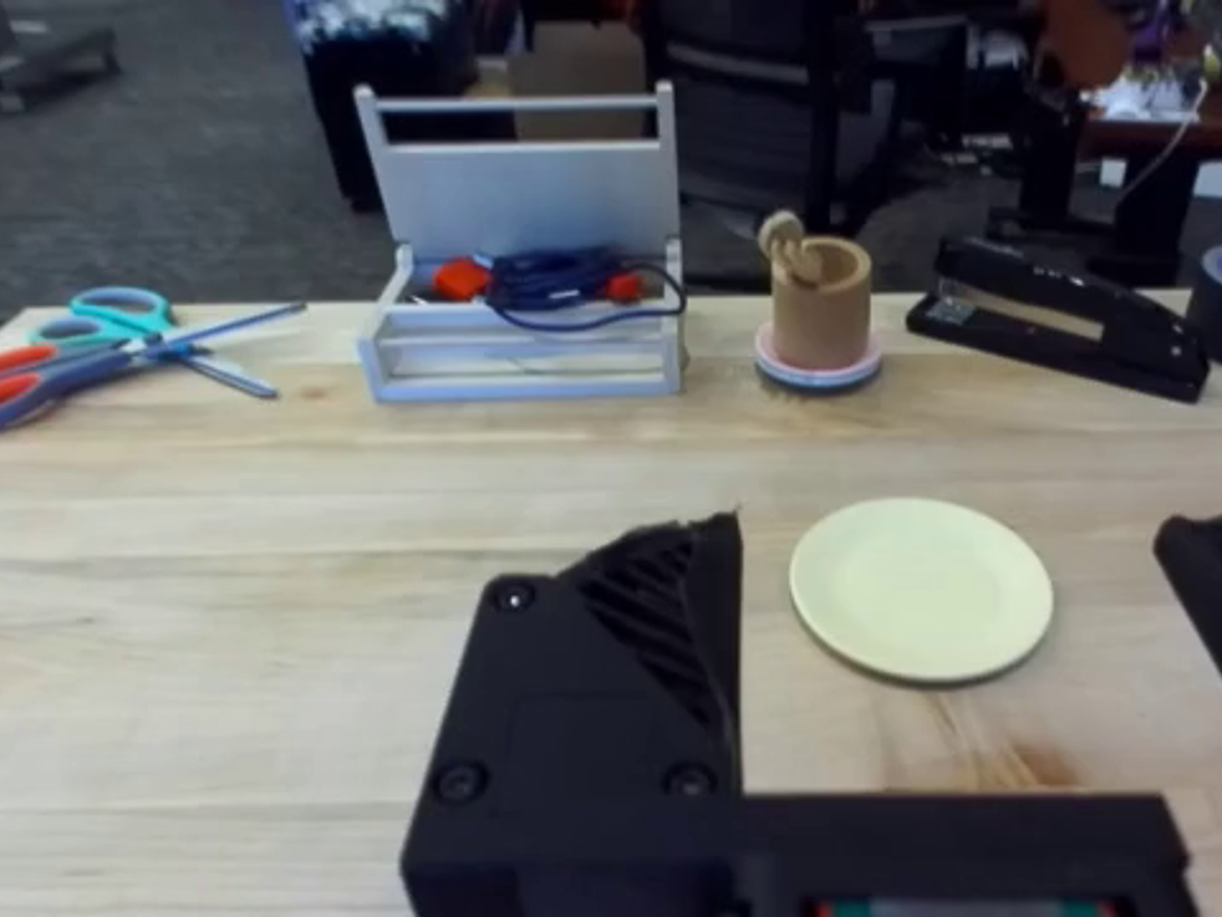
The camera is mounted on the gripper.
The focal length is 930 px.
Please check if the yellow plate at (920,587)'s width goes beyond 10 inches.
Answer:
No.
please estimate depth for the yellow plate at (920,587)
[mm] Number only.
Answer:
413
